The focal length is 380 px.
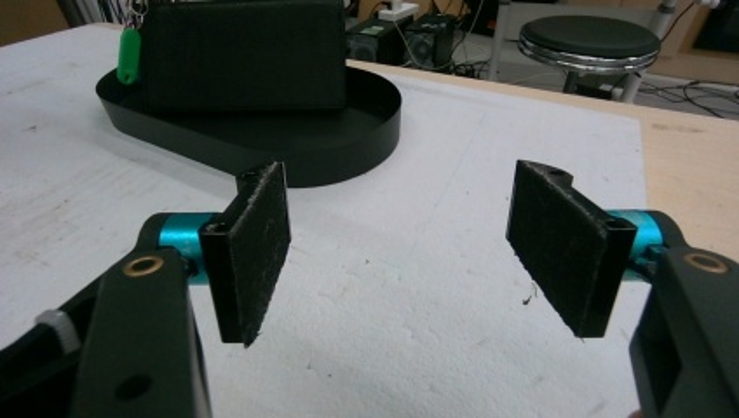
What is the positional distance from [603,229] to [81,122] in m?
0.43

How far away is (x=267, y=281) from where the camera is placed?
0.310 ft

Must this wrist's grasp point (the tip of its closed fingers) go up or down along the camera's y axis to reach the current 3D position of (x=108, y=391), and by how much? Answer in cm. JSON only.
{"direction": "down", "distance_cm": 1.6}

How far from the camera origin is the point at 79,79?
436mm

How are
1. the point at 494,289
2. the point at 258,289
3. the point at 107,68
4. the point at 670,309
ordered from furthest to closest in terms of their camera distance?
the point at 107,68
the point at 494,289
the point at 258,289
the point at 670,309

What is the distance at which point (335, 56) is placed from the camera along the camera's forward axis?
32.6cm

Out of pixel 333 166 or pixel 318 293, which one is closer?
pixel 318 293

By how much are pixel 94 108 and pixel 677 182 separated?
52.1 cm

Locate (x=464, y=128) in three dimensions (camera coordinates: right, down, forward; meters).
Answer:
(0.082, -0.069, 0.326)

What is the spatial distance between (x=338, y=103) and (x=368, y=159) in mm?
91

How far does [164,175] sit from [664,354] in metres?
0.30

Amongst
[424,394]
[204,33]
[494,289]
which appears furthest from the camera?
[204,33]

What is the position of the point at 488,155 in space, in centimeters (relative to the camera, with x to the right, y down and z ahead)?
(9.2, -4.1, 29.1)

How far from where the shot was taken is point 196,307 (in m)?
0.19

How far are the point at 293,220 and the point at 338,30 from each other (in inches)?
7.11

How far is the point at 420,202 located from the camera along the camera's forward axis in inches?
9.84

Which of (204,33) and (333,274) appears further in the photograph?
(204,33)

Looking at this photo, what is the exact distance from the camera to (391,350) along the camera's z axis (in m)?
0.17

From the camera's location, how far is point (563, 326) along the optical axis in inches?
6.99

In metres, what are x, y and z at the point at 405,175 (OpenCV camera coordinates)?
(0.026, -0.024, 0.275)

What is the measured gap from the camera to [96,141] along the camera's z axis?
1.052ft

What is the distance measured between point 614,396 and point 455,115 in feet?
0.82

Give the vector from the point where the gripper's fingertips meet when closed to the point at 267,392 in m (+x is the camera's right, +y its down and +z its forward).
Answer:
(-0.051, 0.070, 0.044)

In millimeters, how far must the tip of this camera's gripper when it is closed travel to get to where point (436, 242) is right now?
114

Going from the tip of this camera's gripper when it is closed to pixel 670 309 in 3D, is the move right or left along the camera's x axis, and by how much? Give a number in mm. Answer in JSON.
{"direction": "right", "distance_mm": 42}

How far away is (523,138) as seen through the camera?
310 millimetres

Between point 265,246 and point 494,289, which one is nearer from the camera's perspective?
point 265,246
